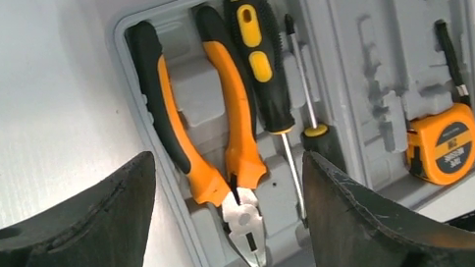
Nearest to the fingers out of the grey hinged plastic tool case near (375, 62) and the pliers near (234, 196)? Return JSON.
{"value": "pliers"}
